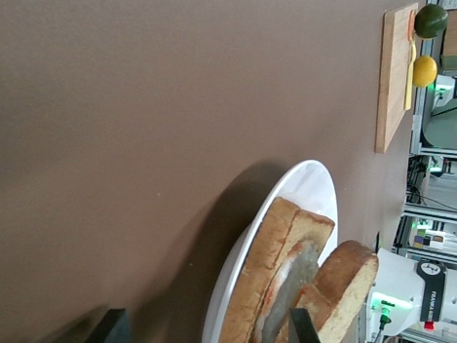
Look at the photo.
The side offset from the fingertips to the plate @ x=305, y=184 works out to 6.2 centimetres right.
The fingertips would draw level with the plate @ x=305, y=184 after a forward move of 10.6 centimetres.
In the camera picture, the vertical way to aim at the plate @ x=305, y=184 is up.
